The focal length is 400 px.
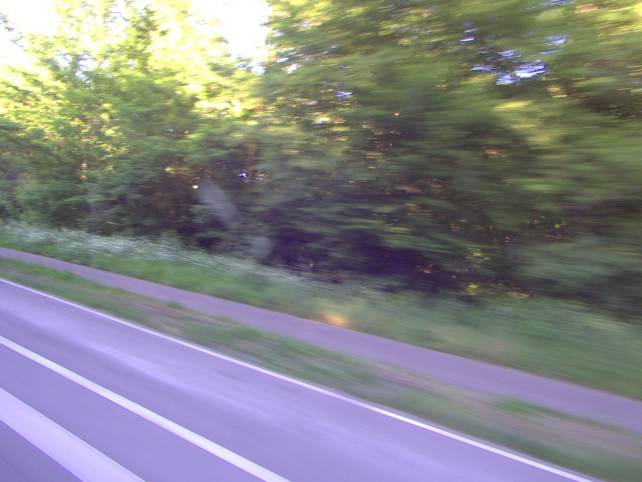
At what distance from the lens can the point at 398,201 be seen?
421 inches

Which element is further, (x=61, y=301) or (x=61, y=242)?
(x=61, y=242)

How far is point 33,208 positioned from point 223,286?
13413 millimetres

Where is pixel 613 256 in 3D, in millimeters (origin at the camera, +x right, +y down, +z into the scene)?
(6100, 312, 8500)

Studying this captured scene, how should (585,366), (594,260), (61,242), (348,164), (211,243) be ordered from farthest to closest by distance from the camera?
(211,243) → (61,242) → (348,164) → (594,260) → (585,366)

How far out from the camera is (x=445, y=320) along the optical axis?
8.99m

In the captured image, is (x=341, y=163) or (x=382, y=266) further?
(x=382, y=266)

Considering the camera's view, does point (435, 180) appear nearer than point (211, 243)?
Yes

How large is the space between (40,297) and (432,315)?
320 inches

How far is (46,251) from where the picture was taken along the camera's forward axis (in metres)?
15.3

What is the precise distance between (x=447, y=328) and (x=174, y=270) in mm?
8069

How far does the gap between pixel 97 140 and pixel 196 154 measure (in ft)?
20.9

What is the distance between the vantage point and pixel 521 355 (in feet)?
24.1

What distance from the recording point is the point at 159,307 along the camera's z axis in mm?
8423

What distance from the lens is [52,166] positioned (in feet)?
61.0

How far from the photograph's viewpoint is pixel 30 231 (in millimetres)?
17267

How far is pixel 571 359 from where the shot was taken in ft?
23.2

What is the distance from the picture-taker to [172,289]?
11173mm

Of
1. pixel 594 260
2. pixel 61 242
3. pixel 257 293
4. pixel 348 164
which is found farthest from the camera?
pixel 61 242

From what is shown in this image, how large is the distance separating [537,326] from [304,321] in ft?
15.8

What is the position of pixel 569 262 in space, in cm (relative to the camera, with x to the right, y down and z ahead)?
(532, 45, 870)

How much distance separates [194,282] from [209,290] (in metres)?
0.67

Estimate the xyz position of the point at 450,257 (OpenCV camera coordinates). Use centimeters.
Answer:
(321, 40, 1002)
